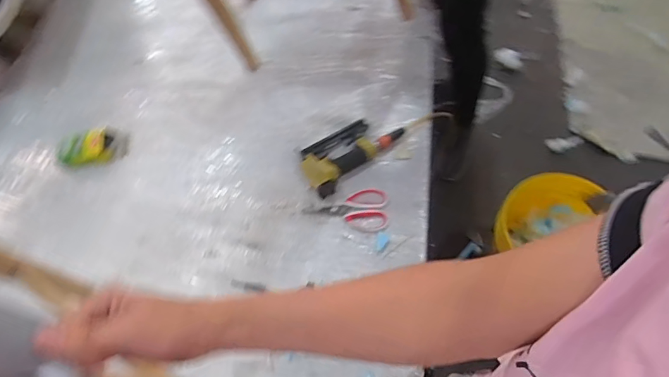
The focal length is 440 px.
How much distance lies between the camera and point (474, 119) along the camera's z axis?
1.765 m

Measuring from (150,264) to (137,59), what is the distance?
1.925ft

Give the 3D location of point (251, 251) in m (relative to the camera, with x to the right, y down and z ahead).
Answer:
(-0.181, 0.137, 0.952)

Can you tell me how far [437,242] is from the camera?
1.574 m

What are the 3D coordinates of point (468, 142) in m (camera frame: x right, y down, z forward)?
(0.533, -0.182, 1.734)

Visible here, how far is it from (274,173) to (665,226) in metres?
0.846

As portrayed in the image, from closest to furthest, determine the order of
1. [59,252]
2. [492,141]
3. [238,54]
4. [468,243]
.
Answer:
[59,252] → [238,54] → [468,243] → [492,141]

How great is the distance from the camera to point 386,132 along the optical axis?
1040 millimetres

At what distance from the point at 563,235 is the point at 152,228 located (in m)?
0.882

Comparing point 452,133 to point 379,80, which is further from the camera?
point 452,133

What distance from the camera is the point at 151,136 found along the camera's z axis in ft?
3.500

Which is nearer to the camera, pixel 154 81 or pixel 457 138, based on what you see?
pixel 154 81

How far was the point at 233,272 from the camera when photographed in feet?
2.981

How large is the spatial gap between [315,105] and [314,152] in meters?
0.143

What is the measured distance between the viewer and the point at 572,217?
1320mm

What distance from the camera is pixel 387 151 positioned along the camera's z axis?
100.5cm

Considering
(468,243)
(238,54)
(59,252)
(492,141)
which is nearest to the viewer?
(59,252)

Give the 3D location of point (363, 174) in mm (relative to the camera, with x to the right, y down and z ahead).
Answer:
(65, -31, 983)

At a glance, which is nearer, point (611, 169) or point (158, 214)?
point (158, 214)

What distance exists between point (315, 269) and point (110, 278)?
1.434 feet

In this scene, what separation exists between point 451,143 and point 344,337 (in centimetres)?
148.3

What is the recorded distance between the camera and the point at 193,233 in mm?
981

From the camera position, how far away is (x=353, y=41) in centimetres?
120.1
